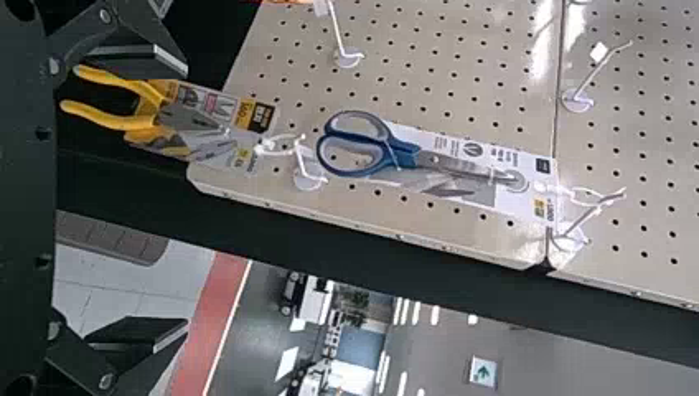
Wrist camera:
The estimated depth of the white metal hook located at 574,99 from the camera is 42.5 cm.
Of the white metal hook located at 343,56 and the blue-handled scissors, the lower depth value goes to the blue-handled scissors.
